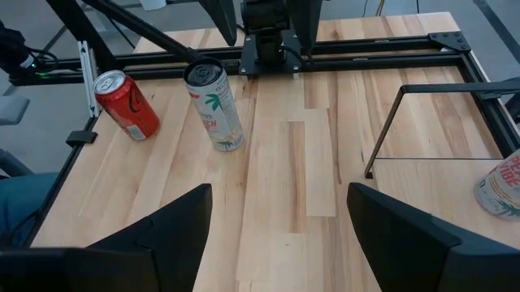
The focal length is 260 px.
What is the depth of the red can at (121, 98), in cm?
43.4
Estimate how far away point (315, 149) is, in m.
0.444
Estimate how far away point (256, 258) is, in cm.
35.8
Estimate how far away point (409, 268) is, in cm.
7.0
